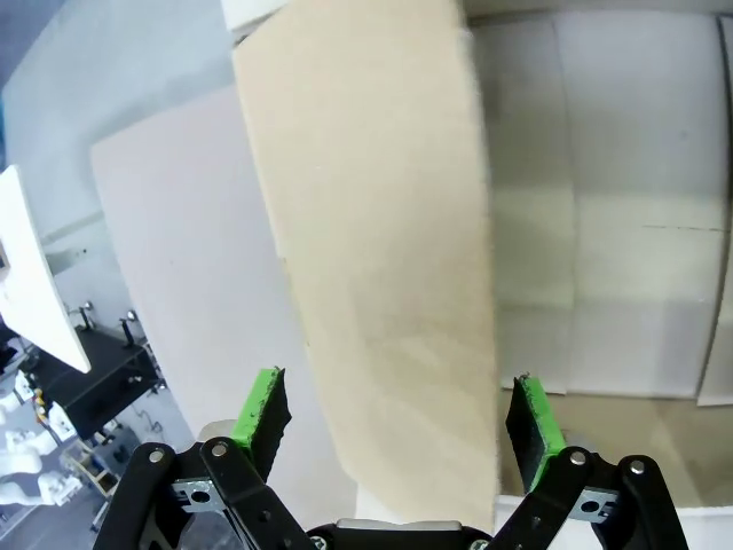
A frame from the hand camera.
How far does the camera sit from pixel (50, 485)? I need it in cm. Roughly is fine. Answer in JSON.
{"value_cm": 155}
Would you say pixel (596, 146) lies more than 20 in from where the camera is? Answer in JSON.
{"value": false}
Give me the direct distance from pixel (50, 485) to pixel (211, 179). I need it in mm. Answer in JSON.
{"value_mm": 2294}
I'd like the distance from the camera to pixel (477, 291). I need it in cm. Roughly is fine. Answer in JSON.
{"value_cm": 9}
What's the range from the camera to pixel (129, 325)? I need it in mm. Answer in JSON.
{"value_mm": 2299}
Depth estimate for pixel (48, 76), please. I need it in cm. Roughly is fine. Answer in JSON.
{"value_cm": 185}
